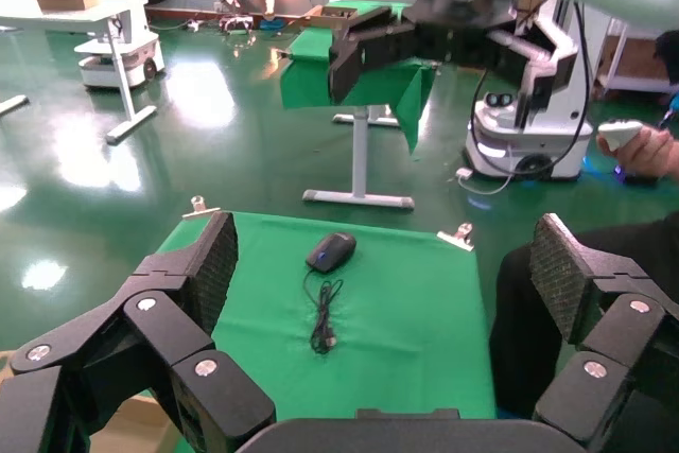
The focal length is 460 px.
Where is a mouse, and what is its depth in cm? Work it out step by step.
Location: (334, 248)
Edges: (315, 269), (350, 234)
Span in the image = √((350 − 315)² + (269 − 234)²) = 49 px
Real span ≈ 8.8 cm
Distance = focal length × real span ÷ span in the image = 460 × 8.8 ÷ 49 = 82.6 cm
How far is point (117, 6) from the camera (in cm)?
229.9
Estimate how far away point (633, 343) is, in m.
0.091
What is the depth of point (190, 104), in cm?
274.5
